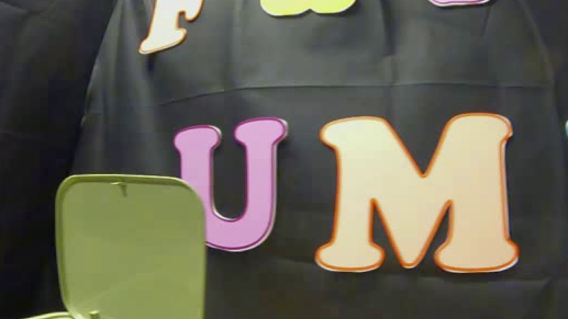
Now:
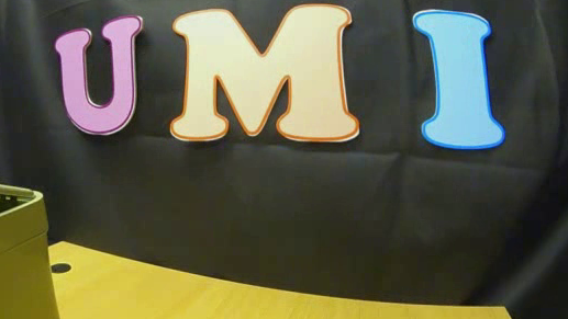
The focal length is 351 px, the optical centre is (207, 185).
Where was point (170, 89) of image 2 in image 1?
[316, 208]
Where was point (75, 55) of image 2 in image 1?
[199, 155]
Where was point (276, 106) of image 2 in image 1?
[437, 235]
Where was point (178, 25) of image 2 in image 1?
[327, 134]
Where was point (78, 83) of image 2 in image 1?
[203, 189]
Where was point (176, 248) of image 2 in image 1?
out of view
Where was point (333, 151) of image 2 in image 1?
[488, 280]
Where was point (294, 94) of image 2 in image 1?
[456, 222]
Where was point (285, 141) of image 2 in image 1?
[441, 273]
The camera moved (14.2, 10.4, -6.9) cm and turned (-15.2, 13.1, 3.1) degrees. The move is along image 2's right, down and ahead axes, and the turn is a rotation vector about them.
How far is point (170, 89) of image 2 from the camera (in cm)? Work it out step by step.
In image 1: (316, 208)
Lens distortion: too large to triangulate
Depth ≈ 75.3 cm
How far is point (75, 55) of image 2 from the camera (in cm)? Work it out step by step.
In image 1: (199, 155)
Lens distortion: too large to triangulate
Depth ≈ 84.0 cm
